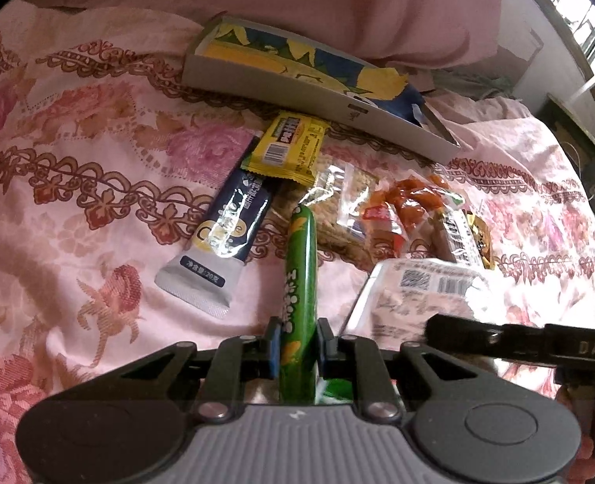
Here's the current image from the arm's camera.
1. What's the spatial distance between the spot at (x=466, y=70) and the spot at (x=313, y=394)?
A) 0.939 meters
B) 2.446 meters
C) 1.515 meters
A) 0.939 meters
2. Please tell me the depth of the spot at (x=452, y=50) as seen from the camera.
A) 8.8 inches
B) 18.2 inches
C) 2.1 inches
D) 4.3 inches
B) 18.2 inches
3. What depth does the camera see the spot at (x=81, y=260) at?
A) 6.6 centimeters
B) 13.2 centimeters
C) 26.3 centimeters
B) 13.2 centimeters
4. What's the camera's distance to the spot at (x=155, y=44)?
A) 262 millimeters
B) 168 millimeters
A) 262 millimeters
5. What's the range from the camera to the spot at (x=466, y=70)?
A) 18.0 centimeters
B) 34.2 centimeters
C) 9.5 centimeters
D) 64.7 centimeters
D) 64.7 centimeters
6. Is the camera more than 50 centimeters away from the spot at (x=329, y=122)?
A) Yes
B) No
B) No
